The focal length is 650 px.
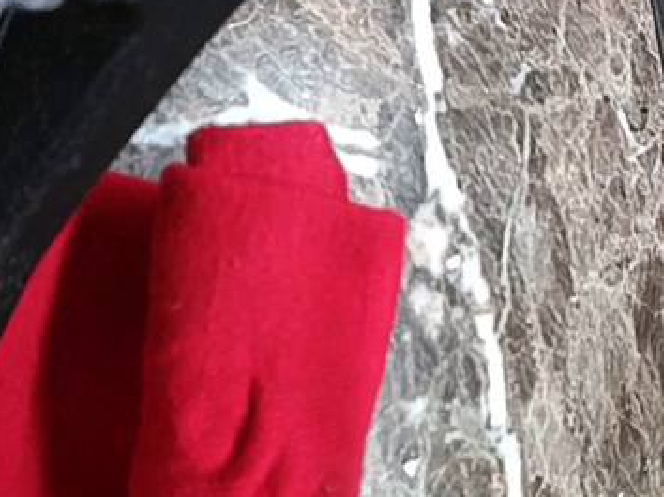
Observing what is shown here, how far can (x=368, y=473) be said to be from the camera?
117mm

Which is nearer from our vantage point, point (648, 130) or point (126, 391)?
point (126, 391)

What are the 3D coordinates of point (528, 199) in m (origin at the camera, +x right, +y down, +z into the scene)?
(0.046, -0.011, 0.146)

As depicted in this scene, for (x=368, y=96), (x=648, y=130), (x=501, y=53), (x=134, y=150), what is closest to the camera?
(x=134, y=150)

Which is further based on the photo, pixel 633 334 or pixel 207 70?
pixel 633 334

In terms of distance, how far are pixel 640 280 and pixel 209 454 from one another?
138 mm

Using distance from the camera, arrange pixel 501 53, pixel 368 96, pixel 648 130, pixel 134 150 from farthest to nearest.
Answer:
pixel 648 130, pixel 501 53, pixel 368 96, pixel 134 150

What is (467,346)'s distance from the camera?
5.18 inches

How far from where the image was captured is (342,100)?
0.411ft

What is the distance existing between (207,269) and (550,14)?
0.135 meters

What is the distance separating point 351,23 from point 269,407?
88 mm

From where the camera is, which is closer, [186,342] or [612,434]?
[186,342]

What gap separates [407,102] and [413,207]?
2.3cm

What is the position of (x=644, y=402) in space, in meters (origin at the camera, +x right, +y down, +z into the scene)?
(0.086, 0.041, 0.159)

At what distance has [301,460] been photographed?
0.234ft

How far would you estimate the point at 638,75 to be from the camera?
0.180 m

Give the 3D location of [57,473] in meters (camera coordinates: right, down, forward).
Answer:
(-0.037, 0.031, 0.080)

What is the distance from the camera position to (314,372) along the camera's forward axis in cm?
7.4

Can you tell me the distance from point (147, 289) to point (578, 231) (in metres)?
0.111

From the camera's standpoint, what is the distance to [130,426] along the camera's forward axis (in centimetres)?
8.4

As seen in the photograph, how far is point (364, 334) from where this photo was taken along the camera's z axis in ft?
0.256

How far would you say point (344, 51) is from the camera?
127mm
